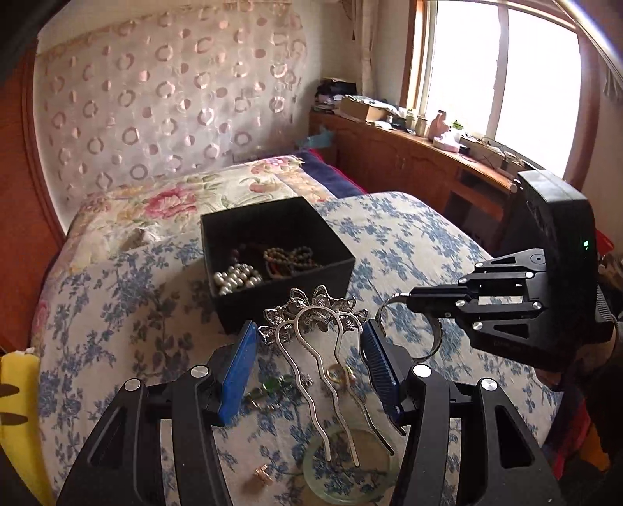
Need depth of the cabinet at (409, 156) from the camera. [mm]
1301
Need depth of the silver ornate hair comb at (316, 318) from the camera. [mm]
135
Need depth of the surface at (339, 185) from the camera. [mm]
1139
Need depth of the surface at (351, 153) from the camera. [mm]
1727
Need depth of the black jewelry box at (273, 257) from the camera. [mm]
265
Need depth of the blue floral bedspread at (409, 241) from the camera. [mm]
338
